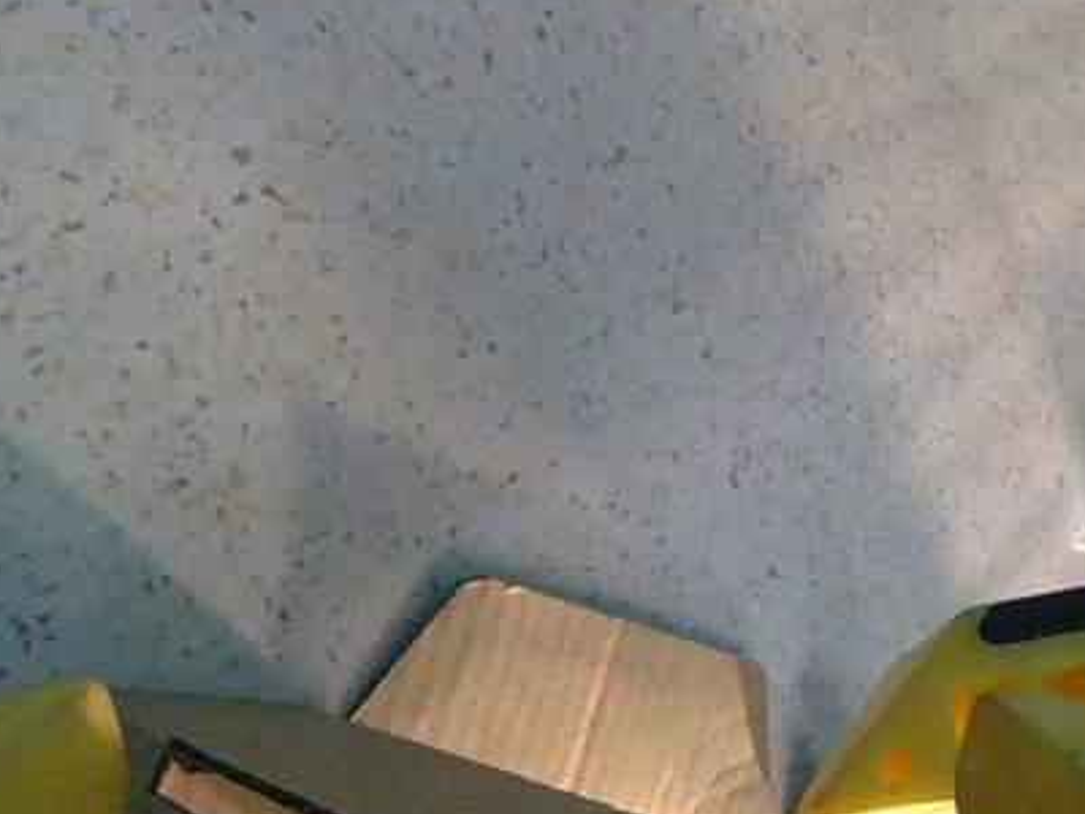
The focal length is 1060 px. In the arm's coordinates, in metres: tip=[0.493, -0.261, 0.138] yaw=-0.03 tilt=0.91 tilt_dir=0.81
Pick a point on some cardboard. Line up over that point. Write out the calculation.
Cardboard: at (603, 709)
Going straight down, the gripper lands at: (85, 632)
Offset right in the picture ≈ 0.122 m
Offset up in the picture ≈ -0.024 m
Picture right, in the arm's axes = (cos(yaw), sin(yaw)) = (cos(-0.03), sin(-0.03)) = (1.000, -0.030)
Picture up, in the arm's axes = (-sin(yaw), cos(yaw)) = (0.030, 1.000)
Move = offset right × picture right + offset up × picture up = 0.122 × (1.000, -0.030) + (-0.024) × (0.030, 1.000) = (0.121, -0.028) m
Goal = tip + move = (0.493, -0.261) + (0.121, -0.028) = (0.614, -0.289) m
Length of the move = √(0.121² + (-0.028)²) = 0.124 m
Already lined up (within 0.02 m)? 0.124 ≥ 0.02, so no
